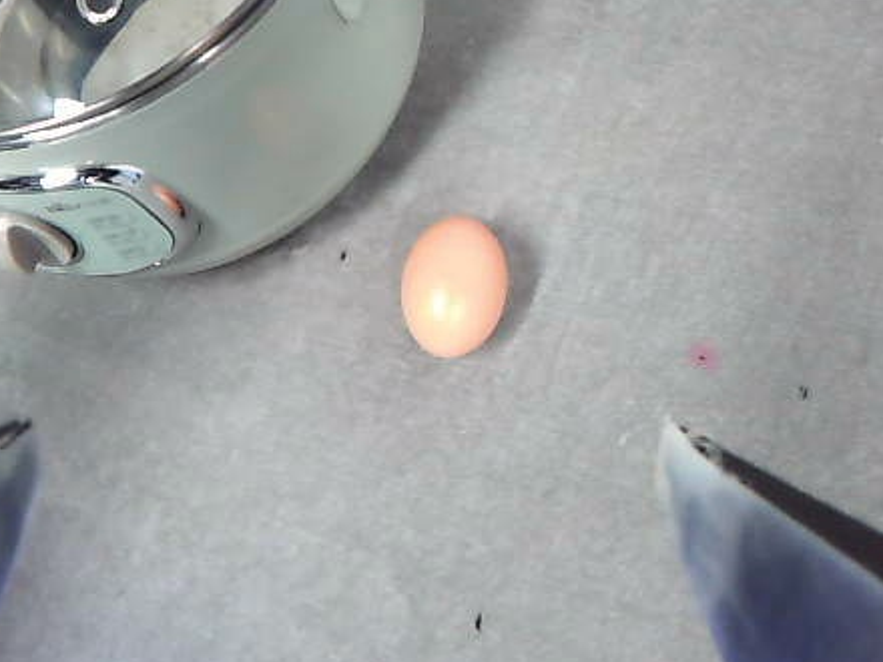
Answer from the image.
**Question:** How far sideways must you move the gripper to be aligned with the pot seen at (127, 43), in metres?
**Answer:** Left by 0.122 metres.

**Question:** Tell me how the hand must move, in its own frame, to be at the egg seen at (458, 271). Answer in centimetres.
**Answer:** Right by 3.4 centimetres; down by 5.6 centimetres; forward by 22.5 centimetres.

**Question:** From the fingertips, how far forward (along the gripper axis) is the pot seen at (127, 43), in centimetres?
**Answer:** 36.2 centimetres.

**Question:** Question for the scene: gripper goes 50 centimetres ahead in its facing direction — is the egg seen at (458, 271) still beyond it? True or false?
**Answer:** False.

